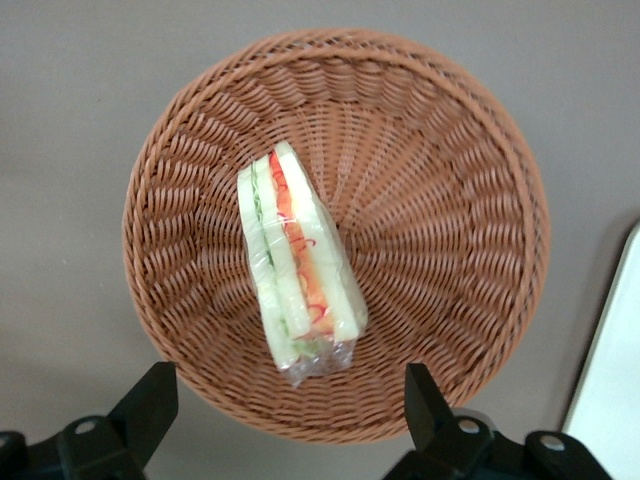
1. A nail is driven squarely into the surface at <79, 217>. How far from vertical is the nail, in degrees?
0°
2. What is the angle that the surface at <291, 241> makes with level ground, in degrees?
42°
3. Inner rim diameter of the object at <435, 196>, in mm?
273 millimetres
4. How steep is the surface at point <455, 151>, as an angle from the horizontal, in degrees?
63°
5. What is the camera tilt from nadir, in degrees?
11°
